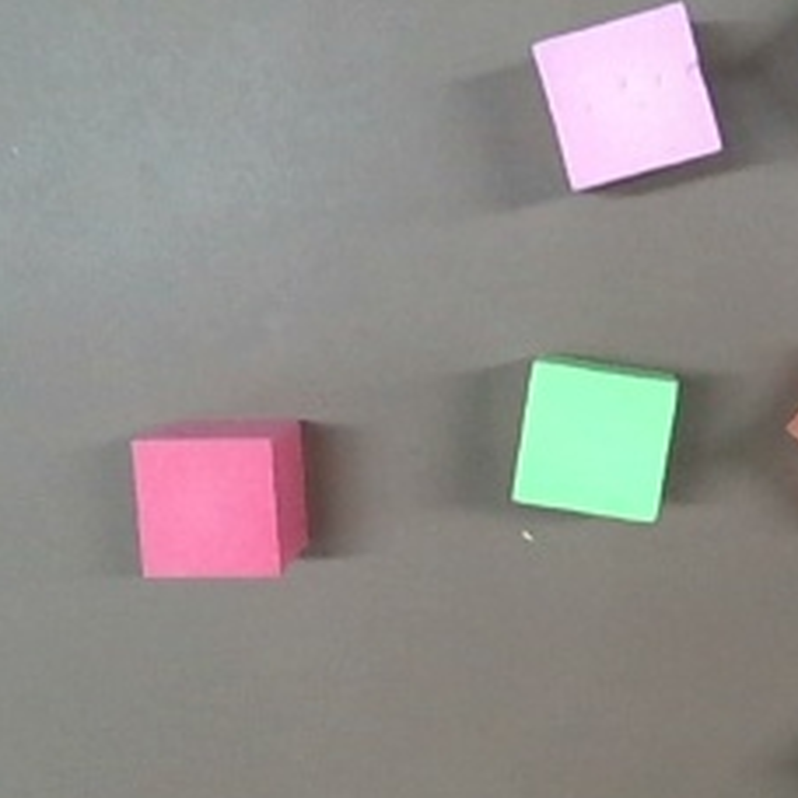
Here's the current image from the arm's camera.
in this photo, which way does the deep pink block at (218, 484) have to slide to end up at the green cube at (600, 421): right or left?
right

Is the green cube at (600, 421) more than 8 cm wide from edge to edge?
no

